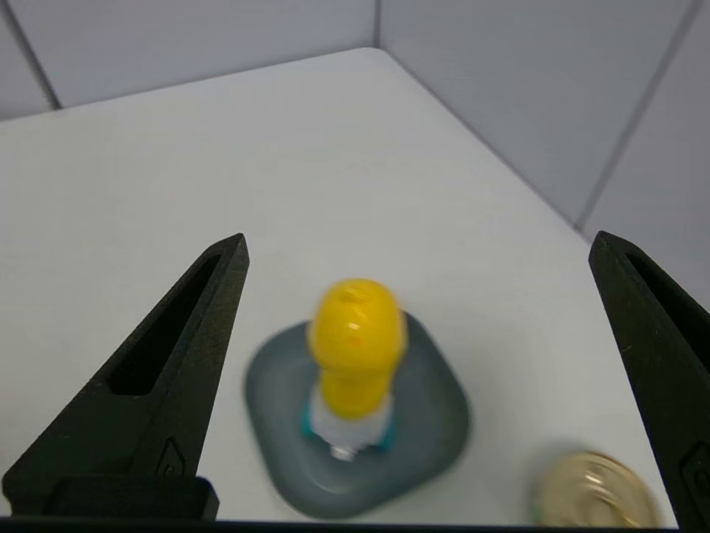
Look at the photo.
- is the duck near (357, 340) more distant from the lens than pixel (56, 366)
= nope
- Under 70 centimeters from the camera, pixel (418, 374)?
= yep
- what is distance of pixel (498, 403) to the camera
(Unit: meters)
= 0.331
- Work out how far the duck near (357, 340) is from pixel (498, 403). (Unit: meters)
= 0.145
